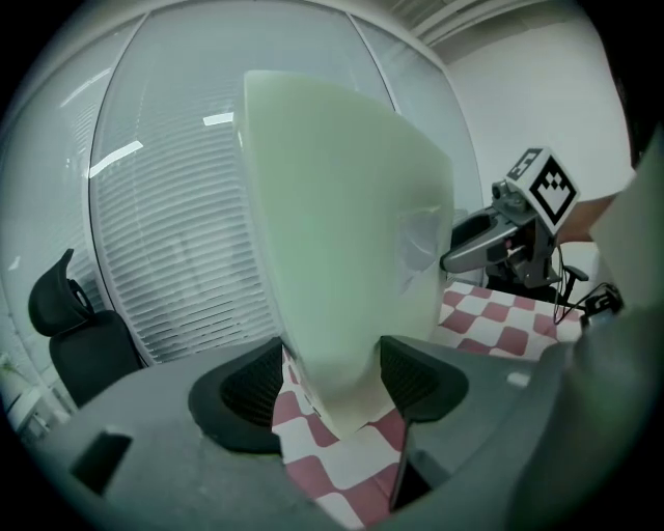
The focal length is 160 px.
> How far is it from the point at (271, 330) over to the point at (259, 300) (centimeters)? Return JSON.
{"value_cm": 10.0}
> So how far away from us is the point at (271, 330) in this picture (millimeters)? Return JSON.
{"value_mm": 418}
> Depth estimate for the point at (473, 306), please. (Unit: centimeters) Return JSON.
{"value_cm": 34.3}
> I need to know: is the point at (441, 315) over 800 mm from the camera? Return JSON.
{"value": false}
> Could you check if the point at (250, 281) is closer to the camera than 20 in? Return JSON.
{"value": true}
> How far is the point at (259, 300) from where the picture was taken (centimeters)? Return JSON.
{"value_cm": 39.4}
